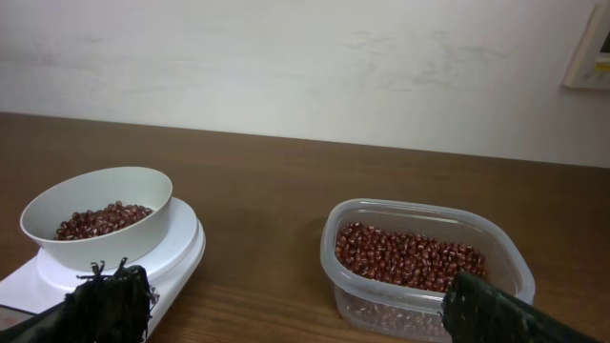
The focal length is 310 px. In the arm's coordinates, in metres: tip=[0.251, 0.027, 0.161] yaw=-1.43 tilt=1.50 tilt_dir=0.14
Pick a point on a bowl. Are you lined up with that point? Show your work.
Bowl: at (134, 185)
Spot straight below the gripper: below the image
Error right in the image: about -0.184 m
Error up in the image: about 0.221 m
Image right, in the arm's axes = (cos(yaw), sin(yaw)) = (cos(-1.43), sin(-1.43)) = (0.140, -0.990)
Image up, in the arm's axes = (-sin(yaw), cos(yaw)) = (0.990, 0.140)
Move = error right * image right + error up * image up = -0.184 * (0.140, -0.990) + 0.221 * (0.990, 0.140) = (0.193, 0.213) m
Goal = tip + move = (0.251, 0.027) + (0.193, 0.213) = (0.444, 0.240) m
Distance to move = sqrt(0.193^2 + 0.213^2) = 0.287 m
Lined up (within 0.02 m)? 0.287 >= 0.02, so no
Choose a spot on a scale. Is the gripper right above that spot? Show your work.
Scale: at (34, 287)
Spot straight below the gripper: below the image
Error right in the image: about -0.234 m
Error up in the image: about 0.121 m
Image right, in the arm's axes = (cos(yaw), sin(yaw)) = (cos(-1.43), sin(-1.43)) = (0.140, -0.990)
Image up, in the arm's axes = (-sin(yaw), cos(yaw)) = (0.990, 0.140)
Move = error right * image right + error up * image up = -0.234 * (0.140, -0.990) + 0.121 * (0.990, 0.140) = (0.087, 0.249) m
Goal = tip + move = (0.251, 0.027) + (0.087, 0.249) = (0.338, 0.276) m
Distance to move = sqrt(0.087^2 + 0.249^2) = 0.264 m
Lined up (within 0.02 m)? 0.264 >= 0.02, so no
